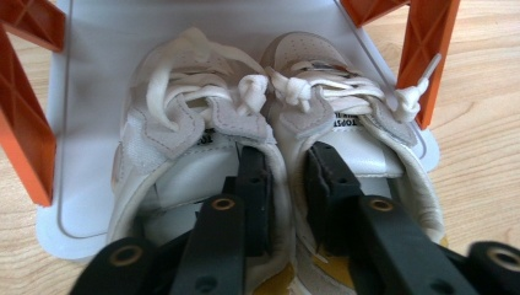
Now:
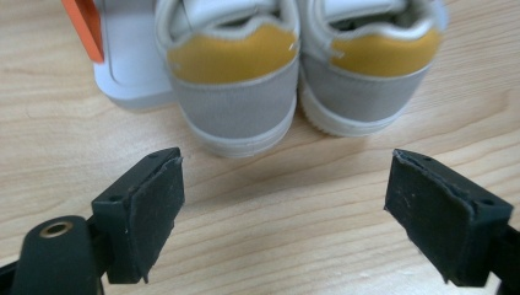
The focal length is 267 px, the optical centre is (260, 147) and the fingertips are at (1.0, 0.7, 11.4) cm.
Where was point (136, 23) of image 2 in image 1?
[100, 149]
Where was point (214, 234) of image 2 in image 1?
out of view
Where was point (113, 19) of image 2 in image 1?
[73, 144]
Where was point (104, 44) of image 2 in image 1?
[56, 179]
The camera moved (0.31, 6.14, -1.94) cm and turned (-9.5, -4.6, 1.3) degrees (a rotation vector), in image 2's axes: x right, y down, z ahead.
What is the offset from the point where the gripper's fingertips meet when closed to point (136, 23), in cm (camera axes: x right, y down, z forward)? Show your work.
In image 1: (100, 149)
Lens distortion: small
Without the rotation = (100, 149) rotated by (9.5, 4.6, -1.3) degrees = (126, 109)
Parallax in y = 109 - 23 = 86 px
Pixels from centre = 109 - 147 = -38 px
Depth = (focal length · move down - pixels from centre · move ahead) / parallax = (267 · 6.14 - (-38) · (-1.94)) / 86 = (1639.38 - 73.72) / 86 = 1565.66 / 86 = 18.2 cm
Right of the camera = (x - centre x) · depth / focal length = (136 - 260) · 18.2 / 267 = -8.5 cm
Down from the camera = (y - centre y) · depth / focal length = (23 - 147) · 18.2 / 267 = -8.5 cm
From the fingertips = (right, down, depth) - fingertips = (-8.5, -8.5, 18.2) - (1.0, 0.7, 11.4) = (-9.5, -9.2, 6.8) cm
Would the fingertips close on that exact spot? no
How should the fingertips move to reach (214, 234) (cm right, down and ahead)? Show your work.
In image 1: out of view, so can't triangulate
Estimated depth ≈ 14.7 cm
Right of the camera = (x - centre x) · depth / focal length = (214 - 260) · 14.7 / 267 = -2.5 cm
Down from the camera = (y - centre y) · depth / focal length = (234 - 147) · 14.7 / 267 = 4.8 cm
From the fingertips = (right, down, depth) - fingertips = (-2.5, 4.8, 14.7) - (1.0, 0.7, 11.4) = (-3.5, 4.1, 3.3) cm
Would the fingertips close on that exact spot? no
